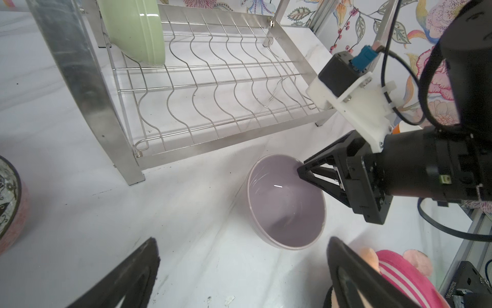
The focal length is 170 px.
how far till the fingertips are even with the pale green bowl @ (135, 29)
(A) 0.372 m
(B) 0.202 m
(B)
How far is the lavender bowl @ (287, 202) from the end effector fingertips?
(A) 0.197 m
(B) 0.303 m
(A)
Can you tell me how I should move the hand, sideways, vertically and forward or back, to get to the dish rack @ (79, 79)?
(A) left 0.104 m, then up 0.076 m, then forward 0.057 m
(B) right 0.104 m, then down 0.076 m, then forward 0.057 m
(C) left 0.104 m, then down 0.076 m, then forward 0.057 m
(D) right 0.104 m, then up 0.076 m, then forward 0.057 m
(A)
Determine the vertical component, in the gripper camera image, of the pale green bowl @ (135, 29)'s offset from the gripper's pointing line.
(A) up 0.117 m
(B) down 0.117 m
(A)
